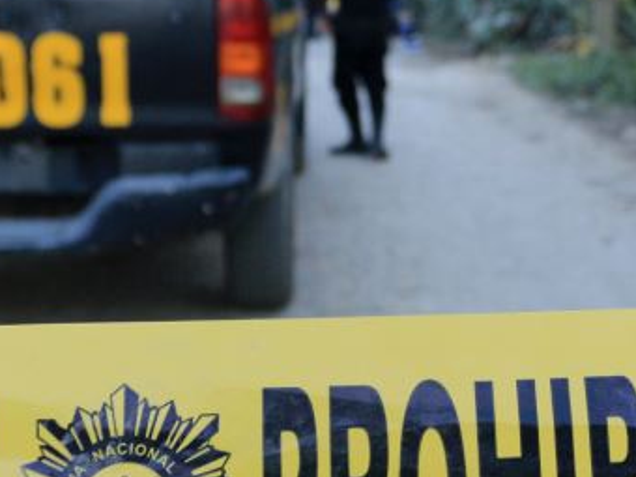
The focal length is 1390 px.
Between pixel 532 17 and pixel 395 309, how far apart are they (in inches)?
570

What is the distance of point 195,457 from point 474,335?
0.38 meters

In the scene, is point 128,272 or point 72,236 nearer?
point 72,236

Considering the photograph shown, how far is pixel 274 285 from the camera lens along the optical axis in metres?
5.48

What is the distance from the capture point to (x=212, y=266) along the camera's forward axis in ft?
21.5

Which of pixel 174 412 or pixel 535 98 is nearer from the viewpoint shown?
pixel 174 412

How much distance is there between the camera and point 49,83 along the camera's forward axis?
15.2 ft

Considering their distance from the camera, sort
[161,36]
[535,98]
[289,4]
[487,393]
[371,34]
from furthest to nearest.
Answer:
[535,98], [371,34], [289,4], [161,36], [487,393]

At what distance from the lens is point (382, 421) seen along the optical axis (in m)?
1.81

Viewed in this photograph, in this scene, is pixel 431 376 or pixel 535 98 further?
pixel 535 98

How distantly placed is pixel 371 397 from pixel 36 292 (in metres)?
4.48

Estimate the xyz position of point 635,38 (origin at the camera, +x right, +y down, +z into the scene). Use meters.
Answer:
(3.59, -2.27, 15.49)

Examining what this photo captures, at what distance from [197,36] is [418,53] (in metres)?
17.2

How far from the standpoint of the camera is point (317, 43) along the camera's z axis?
81.9 ft

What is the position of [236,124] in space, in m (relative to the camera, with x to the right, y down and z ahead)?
(-0.27, -0.38, 4.69)

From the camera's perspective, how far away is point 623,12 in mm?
16054

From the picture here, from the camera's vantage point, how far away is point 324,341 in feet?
6.10

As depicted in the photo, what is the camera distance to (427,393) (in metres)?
1.82

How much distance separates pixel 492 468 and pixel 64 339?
0.57 metres

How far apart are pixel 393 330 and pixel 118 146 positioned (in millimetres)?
2971

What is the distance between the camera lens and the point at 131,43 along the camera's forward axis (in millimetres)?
4556

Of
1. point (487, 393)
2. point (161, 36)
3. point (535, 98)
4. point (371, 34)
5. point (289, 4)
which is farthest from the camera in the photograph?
point (535, 98)

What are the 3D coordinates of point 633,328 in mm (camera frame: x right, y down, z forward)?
(423, 123, 1856)
